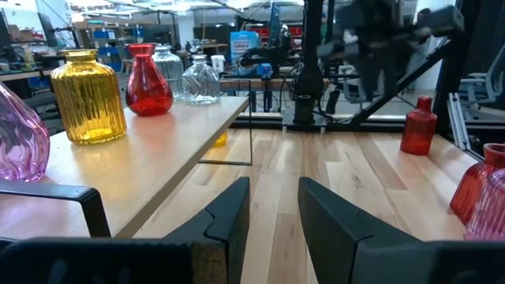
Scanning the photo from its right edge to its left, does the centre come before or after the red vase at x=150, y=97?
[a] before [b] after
a
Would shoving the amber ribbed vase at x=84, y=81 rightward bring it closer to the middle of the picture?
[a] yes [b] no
a
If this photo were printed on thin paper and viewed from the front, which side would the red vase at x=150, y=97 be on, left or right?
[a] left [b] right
a
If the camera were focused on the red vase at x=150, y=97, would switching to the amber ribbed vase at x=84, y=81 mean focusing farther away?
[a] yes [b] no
b
